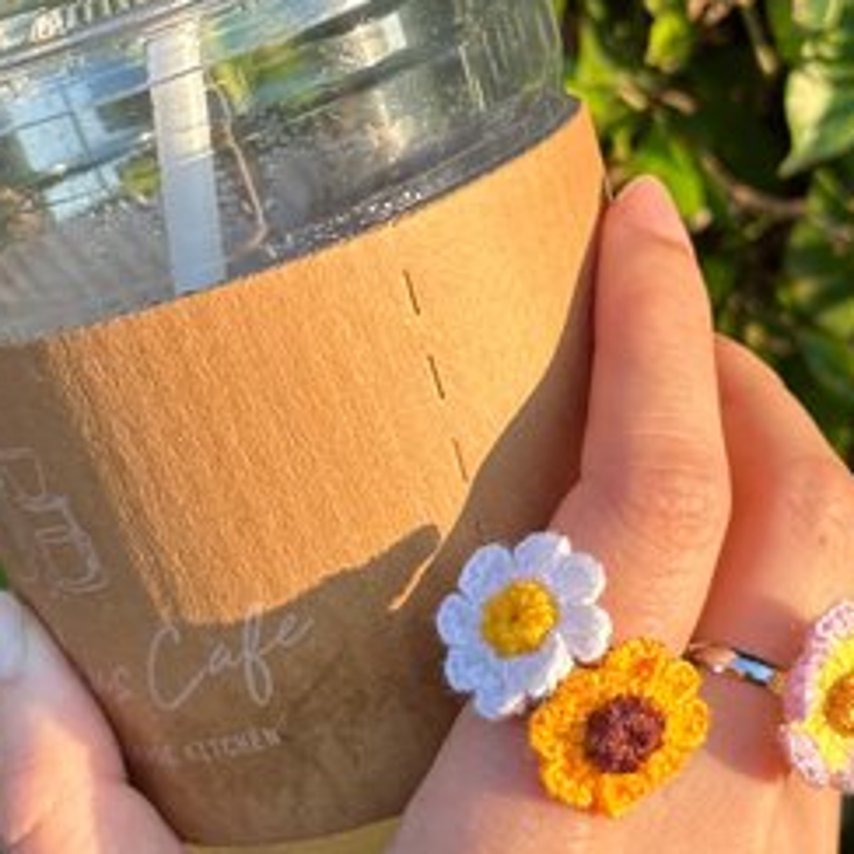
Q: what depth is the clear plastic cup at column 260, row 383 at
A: 35.6 cm
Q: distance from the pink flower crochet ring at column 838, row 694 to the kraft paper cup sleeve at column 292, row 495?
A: 6.7 cm
